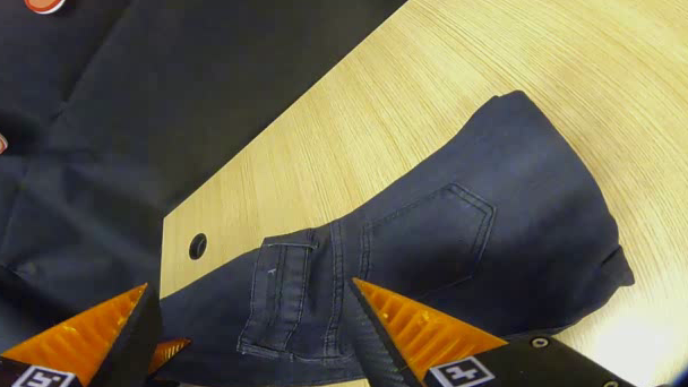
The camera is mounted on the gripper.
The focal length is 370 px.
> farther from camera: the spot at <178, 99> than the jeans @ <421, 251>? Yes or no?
Yes.
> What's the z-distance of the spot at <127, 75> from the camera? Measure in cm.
Approx. 38.9 cm.
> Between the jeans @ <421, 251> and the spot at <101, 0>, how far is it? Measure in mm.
Approx. 445 mm.
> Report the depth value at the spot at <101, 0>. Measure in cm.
Approx. 28.5 cm.
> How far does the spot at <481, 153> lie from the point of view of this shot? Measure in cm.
Approx. 29.5 cm.
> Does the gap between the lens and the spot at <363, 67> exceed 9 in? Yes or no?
Yes.
